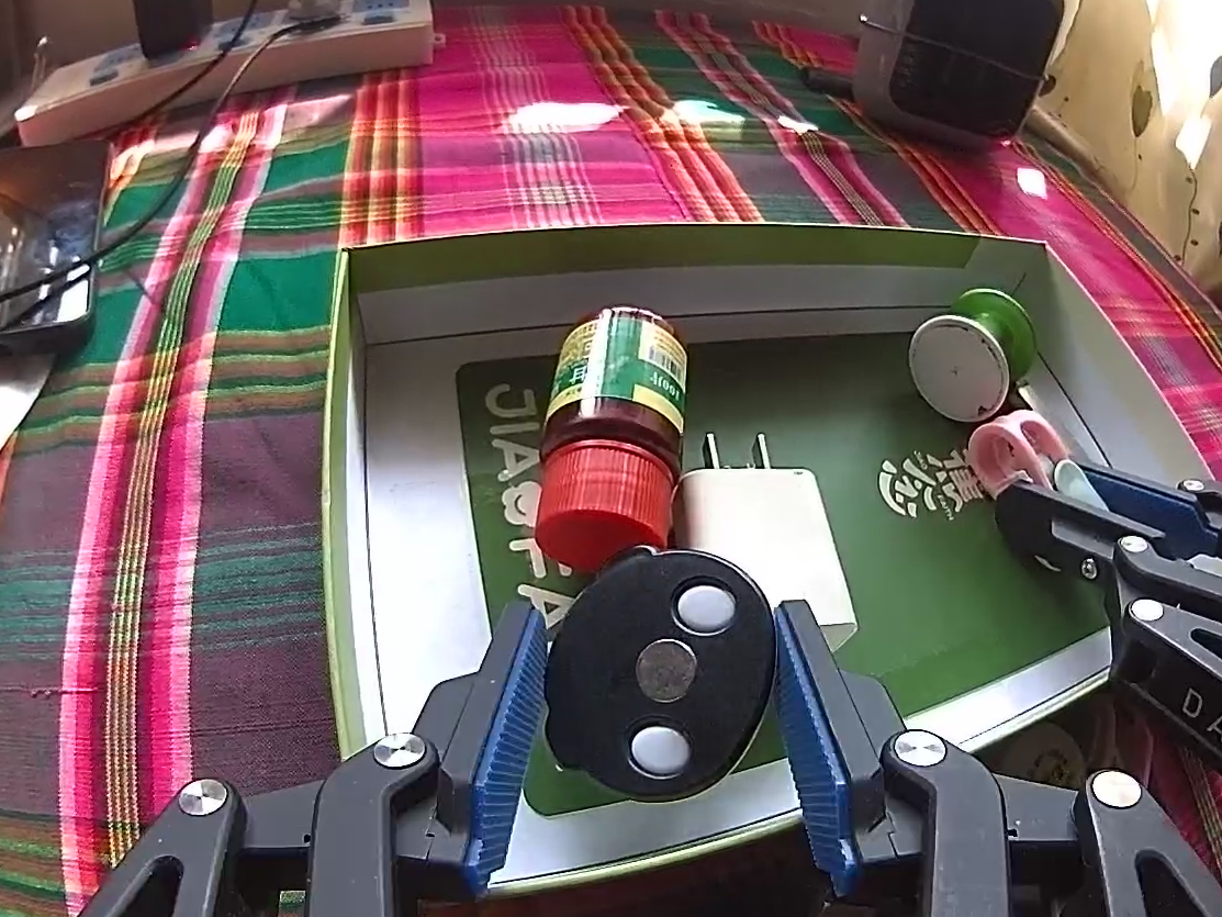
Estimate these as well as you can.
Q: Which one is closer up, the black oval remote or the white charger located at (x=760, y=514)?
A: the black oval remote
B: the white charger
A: A
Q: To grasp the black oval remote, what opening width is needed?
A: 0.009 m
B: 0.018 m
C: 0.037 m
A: C
